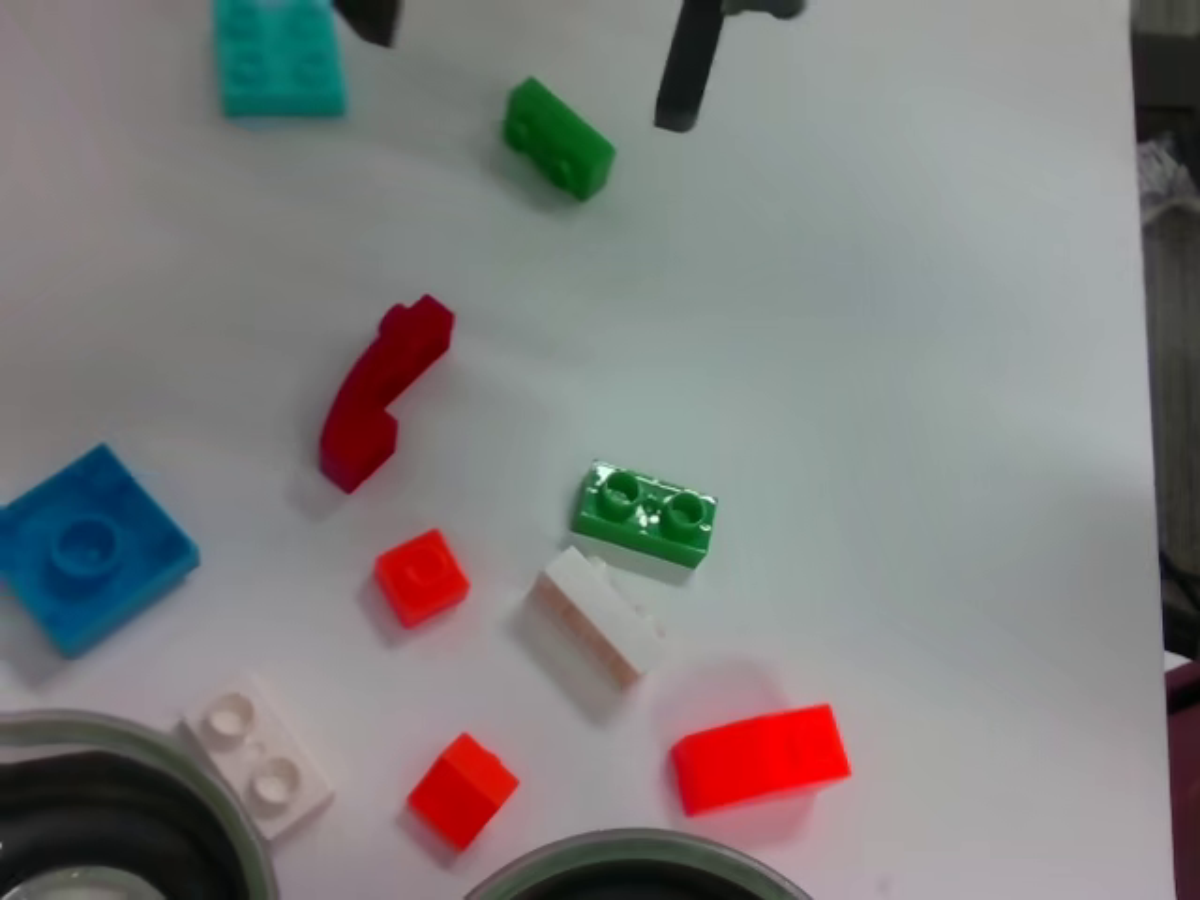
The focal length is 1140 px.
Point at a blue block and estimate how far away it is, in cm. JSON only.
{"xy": [94, 552], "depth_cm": 23.6}
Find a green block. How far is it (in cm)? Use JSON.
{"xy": [644, 514], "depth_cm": 26.5}
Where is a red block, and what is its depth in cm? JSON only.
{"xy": [784, 750], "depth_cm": 24.0}
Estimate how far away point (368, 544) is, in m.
0.256
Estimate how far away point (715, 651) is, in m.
0.264
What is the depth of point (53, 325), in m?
0.262
